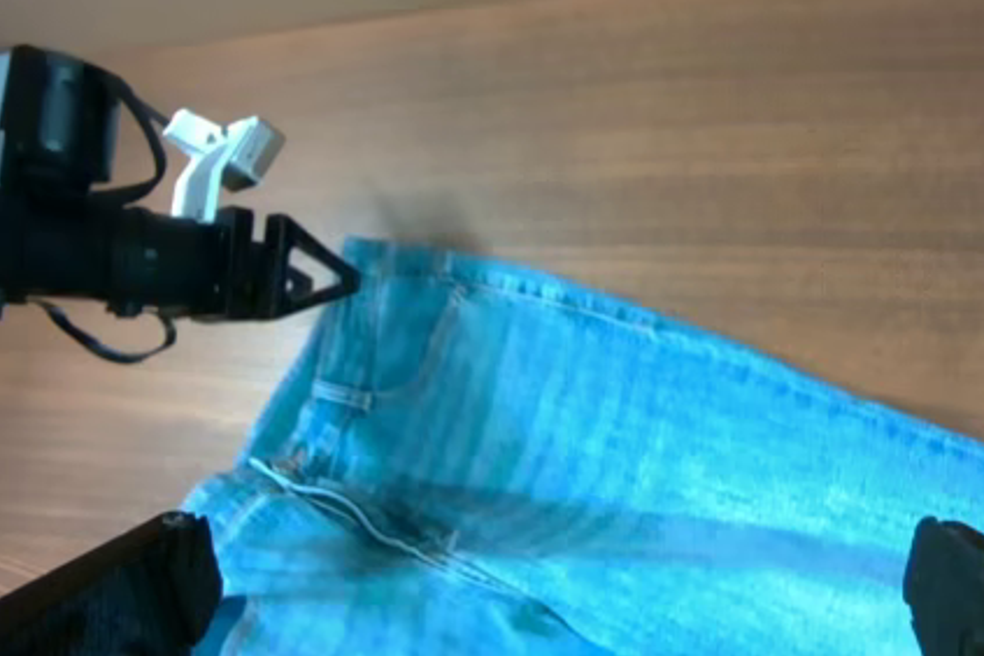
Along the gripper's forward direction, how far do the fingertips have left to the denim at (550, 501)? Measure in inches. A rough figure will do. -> 12 in.
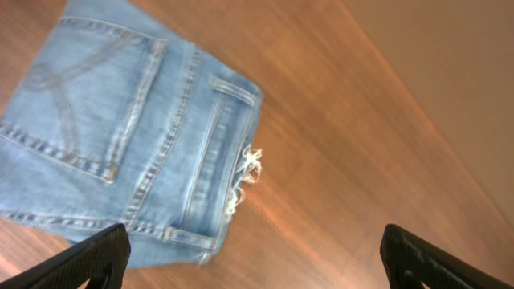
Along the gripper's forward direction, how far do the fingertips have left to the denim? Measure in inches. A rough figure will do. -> 6 in.
